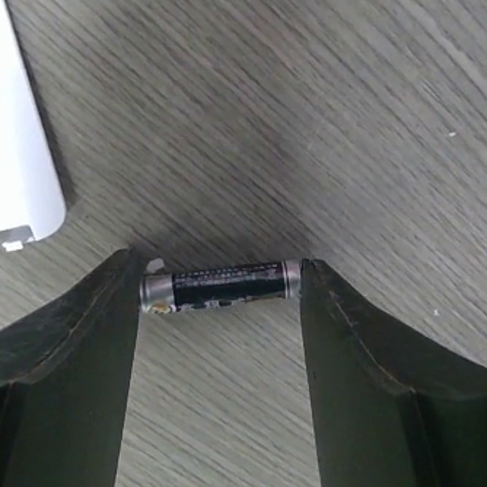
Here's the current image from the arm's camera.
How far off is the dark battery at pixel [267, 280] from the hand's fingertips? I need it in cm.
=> 1.3 cm
